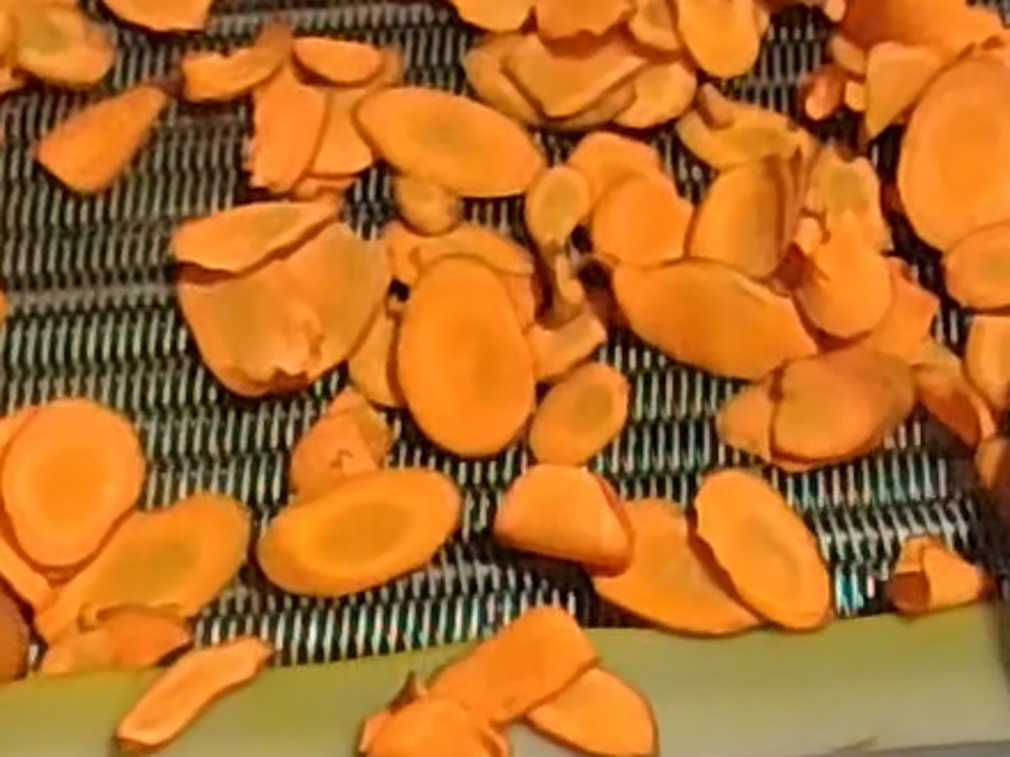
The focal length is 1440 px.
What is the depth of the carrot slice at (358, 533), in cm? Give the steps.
Opposite edges: (263, 576), (460, 492)
Real size: about 6.8 cm
Apparent size = sqrt((460 - 263)^2 + (576 - 492)^2) = 214 px
Distance from the camera = focal length * real size / apparent size = 1440 * 6.8 / 214 = 45.8 cm
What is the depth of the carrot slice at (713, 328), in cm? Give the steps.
Opposite edges: (611, 278), (815, 353)
Real size: about 7.3 cm
Apparent size = sqrt((815 - 611)^2 + (353 - 278)^2) = 217 px
Distance from the camera = focal length * real size / apparent size = 1440 * 7.3 / 217 = 48.4 cm
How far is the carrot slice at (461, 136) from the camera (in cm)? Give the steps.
Opposite edges: (359, 105), (536, 178)
Real size: about 6.9 cm
Apparent size = sqrt((536 - 359)^2 + (178 - 105)^2) = 191 px
Distance from the camera = focal length * real size / apparent size = 1440 * 6.9 / 191 = 52.0 cm
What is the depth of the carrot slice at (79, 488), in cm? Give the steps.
Opposite edges: (68, 399), (68, 575)
Real size: about 5.6 cm
Apparent size = 575 - 399 = 176 px
Distance from the camera = focal length * real size / apparent size = 1440 * 5.6 / 176 = 45.8 cm
